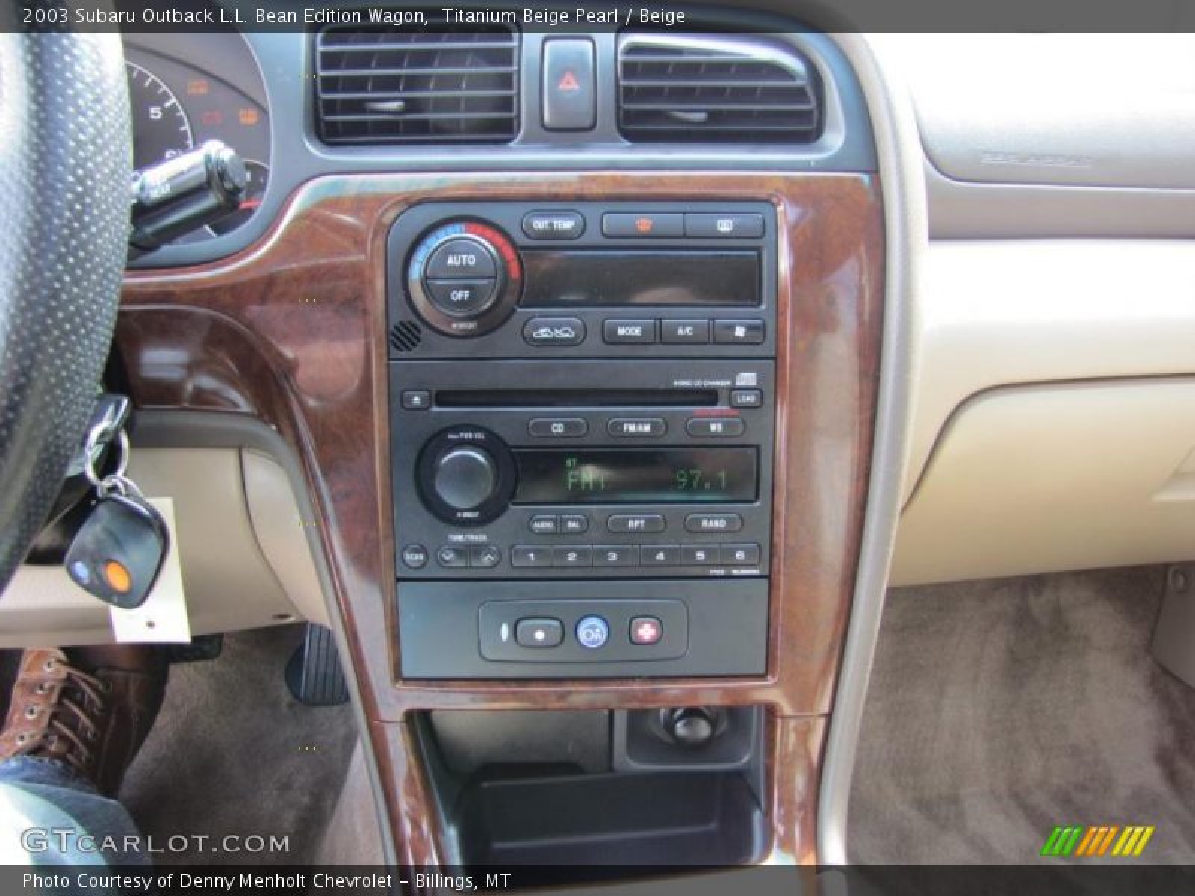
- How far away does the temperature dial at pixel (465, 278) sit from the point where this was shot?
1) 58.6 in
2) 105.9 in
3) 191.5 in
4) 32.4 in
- 4)
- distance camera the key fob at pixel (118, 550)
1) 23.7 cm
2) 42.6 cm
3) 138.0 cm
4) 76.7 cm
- 4)
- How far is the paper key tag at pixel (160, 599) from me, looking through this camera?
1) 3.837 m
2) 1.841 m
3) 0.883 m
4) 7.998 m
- 3)
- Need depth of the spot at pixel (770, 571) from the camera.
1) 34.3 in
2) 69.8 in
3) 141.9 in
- 1)
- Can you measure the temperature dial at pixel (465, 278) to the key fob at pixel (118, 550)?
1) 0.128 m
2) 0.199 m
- 2)
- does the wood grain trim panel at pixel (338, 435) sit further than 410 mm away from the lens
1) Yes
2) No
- 1)
